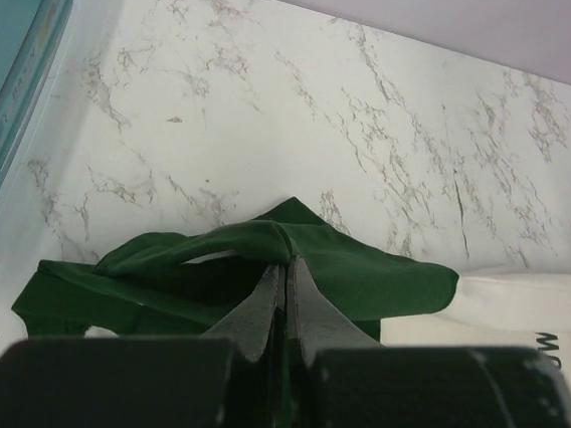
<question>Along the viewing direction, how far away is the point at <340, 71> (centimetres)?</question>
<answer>42.3 centimetres</answer>
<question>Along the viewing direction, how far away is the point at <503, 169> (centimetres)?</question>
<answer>45.3 centimetres</answer>
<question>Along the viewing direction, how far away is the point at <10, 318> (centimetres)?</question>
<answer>26.0 centimetres</answer>
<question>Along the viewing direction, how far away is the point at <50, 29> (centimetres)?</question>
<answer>25.8 centimetres</answer>
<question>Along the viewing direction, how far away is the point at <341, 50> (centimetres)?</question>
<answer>43.4 centimetres</answer>
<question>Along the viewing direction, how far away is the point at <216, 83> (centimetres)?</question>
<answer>37.0 centimetres</answer>
